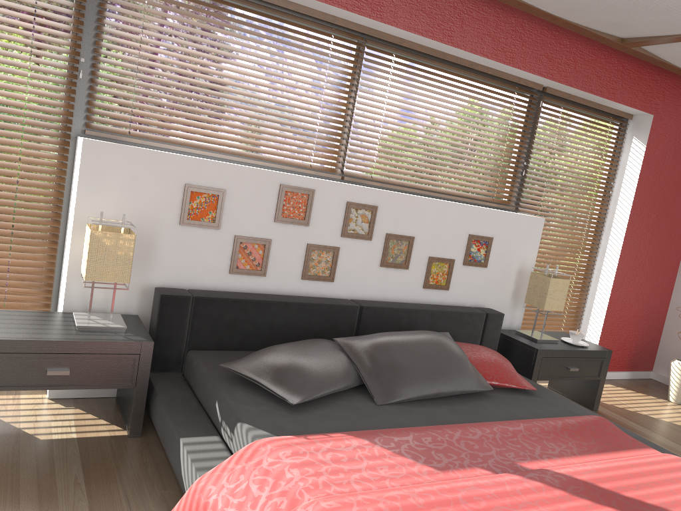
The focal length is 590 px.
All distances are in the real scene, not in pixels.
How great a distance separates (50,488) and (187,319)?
93 cm

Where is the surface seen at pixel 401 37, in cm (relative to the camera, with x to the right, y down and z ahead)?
(36, -129, 350)

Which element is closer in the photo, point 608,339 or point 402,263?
point 402,263

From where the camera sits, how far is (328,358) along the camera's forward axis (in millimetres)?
2616

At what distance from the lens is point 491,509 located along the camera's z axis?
1.73 meters

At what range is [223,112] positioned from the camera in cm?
318

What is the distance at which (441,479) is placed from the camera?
1.90m

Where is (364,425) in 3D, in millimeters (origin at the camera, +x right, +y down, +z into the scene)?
(94, 658, 2282)

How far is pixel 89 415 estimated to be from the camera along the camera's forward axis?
8.61 ft

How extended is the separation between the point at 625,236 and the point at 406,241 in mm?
2124

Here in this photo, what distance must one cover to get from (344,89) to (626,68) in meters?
2.18

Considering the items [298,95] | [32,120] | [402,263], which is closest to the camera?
[32,120]

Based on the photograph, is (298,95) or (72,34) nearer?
(72,34)

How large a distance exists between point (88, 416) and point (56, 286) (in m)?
0.71

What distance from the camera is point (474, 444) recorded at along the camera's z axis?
2208 mm

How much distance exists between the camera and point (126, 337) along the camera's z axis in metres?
2.45

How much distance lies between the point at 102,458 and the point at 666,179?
4473mm

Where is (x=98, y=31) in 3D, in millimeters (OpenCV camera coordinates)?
(-1150, -1062, 2799)

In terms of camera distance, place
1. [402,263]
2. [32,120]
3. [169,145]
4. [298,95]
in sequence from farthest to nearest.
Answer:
[402,263], [298,95], [169,145], [32,120]

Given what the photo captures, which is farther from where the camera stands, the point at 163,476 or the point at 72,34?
the point at 72,34

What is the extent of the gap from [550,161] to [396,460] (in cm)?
310

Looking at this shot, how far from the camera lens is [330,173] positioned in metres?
3.52

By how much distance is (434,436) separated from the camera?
2204mm
